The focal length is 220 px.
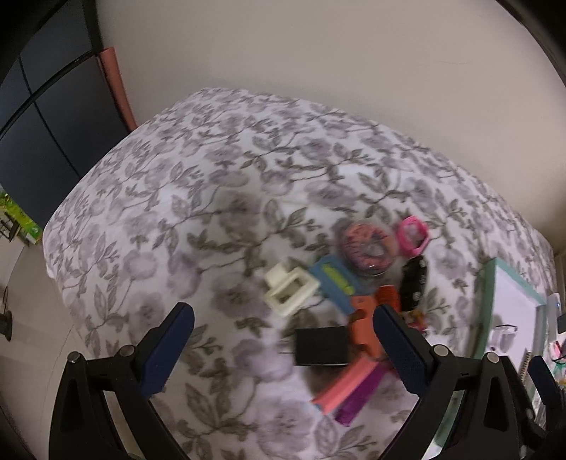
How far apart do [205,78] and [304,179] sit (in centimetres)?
64.1

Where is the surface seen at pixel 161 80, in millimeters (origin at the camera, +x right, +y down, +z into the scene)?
(-554, -751, 673)

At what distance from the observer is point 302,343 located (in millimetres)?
193

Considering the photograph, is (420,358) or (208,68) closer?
(420,358)

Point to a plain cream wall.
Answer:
[318,53]

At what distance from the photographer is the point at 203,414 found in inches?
6.76

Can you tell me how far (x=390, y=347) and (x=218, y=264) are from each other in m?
0.219

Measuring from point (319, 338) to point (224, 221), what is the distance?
194 mm

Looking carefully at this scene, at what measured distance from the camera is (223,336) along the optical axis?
0.218m

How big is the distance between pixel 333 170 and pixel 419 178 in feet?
0.550

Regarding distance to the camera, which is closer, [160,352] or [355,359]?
[160,352]

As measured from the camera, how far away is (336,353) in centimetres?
18.4

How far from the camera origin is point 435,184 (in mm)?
323

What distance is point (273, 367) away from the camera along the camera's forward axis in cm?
20.2

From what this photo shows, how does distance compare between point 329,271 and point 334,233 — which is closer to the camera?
point 329,271

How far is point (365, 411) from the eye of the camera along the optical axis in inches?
6.74

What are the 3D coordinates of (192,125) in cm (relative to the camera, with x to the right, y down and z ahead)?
(-21.7, -28.5, 43.9)

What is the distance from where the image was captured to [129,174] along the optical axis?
14.31 inches

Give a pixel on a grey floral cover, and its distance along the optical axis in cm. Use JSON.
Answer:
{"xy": [212, 198], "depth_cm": 31.2}
